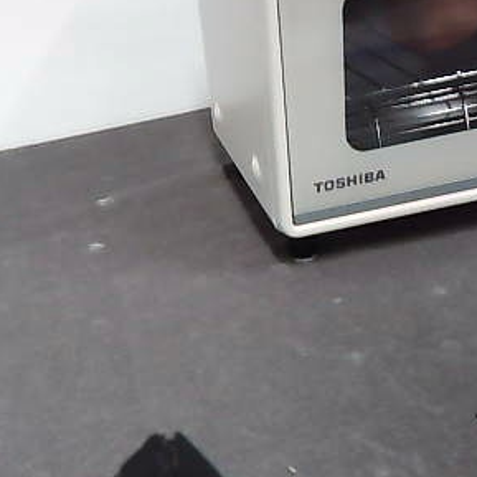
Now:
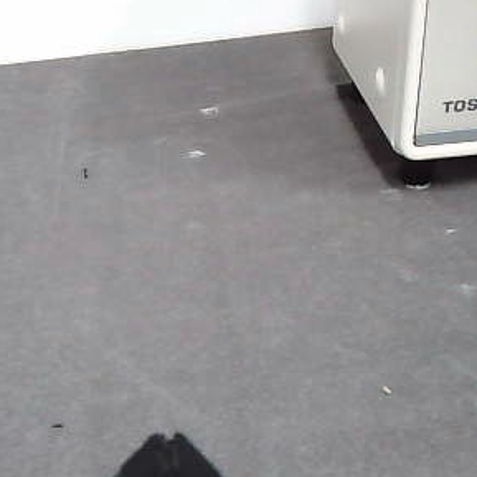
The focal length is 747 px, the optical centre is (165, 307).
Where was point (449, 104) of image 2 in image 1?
[320, 185]
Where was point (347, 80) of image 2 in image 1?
[230, 161]
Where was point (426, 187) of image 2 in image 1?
[312, 259]
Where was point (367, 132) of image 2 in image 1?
[254, 210]
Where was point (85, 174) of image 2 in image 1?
out of view
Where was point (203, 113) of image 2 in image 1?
[99, 204]
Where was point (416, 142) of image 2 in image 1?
[295, 221]
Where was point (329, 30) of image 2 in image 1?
[209, 112]
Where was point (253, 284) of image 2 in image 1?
[159, 376]
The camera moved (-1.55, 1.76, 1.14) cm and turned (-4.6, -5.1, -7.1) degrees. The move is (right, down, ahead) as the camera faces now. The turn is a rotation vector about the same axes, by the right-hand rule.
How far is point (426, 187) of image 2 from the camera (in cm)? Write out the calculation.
Same point in image 1: (312, 259)
Lens distortion: small
Without the rotation = (312, 259) rotated by (4.6, 5.1, 7.1) degrees = (393, 220)
Shift in x = 393 - 426 = -33 px
Pixels from centre = 393 - 165 = 228 px
Depth = (focal length × move right - pixels from centre × move ahead) / shift = (747 × (-1.55) - 228 × 1.14) / (-33) = (-1157.85 - 259.92) / (-33) = -1417.77 / (-33) = 43.0 cm
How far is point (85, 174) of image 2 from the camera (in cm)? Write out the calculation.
Same point in image 1: out of view, so can't triangulate
Depth by eye ≈ 50.6 cm
